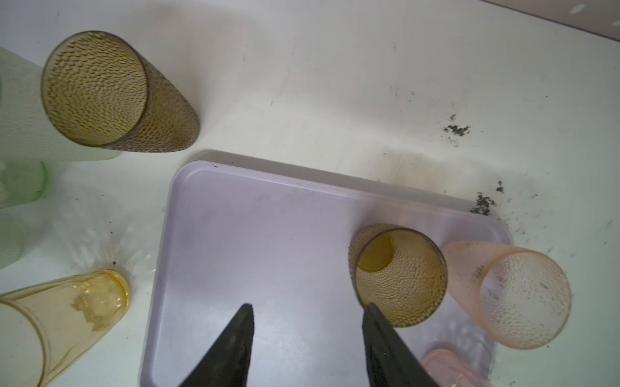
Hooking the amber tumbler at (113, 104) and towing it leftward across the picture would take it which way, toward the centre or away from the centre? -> away from the centre
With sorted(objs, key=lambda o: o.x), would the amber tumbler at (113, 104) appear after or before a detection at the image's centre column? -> before
